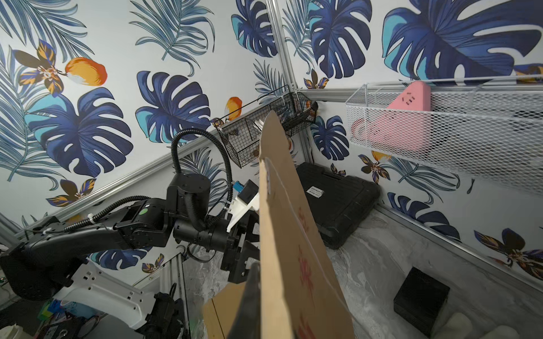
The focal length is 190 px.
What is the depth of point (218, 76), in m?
0.695
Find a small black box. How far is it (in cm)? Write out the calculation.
Pixel: (421, 297)
Edges: (409, 322), (434, 278)
Size in pixels = sqrt((434 - 409)^2 + (322 - 278)^2) = 51 px
Physical size ≈ 10.7 cm
Depth = focal length * physical size / size in pixels = 190 * 10.7 / 51 = 39.9 cm
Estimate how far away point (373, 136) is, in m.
0.443
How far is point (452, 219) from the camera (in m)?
0.526
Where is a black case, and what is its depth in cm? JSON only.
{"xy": [346, 202], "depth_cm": 66.0}
